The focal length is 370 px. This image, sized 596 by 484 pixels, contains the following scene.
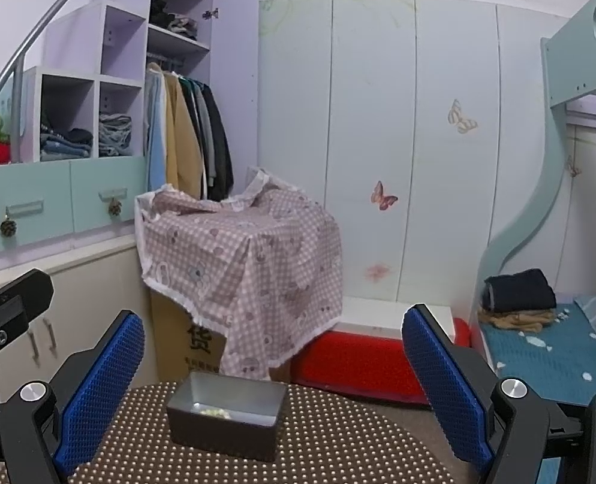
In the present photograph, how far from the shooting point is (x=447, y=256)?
1.64 meters

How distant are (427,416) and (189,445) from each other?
1347mm

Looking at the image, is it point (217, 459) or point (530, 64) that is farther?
point (530, 64)

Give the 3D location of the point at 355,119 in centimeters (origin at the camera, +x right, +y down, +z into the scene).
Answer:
(27.0, -56.1, 163.4)

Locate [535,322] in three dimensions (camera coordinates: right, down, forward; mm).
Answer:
(981, 343, 1273)

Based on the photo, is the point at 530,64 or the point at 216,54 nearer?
the point at 530,64

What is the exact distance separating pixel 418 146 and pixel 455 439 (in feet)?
5.40

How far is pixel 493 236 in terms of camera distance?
154.6 cm

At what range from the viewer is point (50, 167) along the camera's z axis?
3.002 ft

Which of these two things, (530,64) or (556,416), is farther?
(530,64)

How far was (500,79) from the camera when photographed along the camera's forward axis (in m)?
1.38

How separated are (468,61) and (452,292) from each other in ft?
3.54

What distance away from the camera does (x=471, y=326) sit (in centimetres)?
157.5

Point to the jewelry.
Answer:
[216,412]

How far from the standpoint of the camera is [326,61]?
5.277 ft

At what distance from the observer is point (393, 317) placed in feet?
5.21

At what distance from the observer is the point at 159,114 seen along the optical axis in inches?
51.28

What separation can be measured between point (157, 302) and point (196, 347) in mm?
216
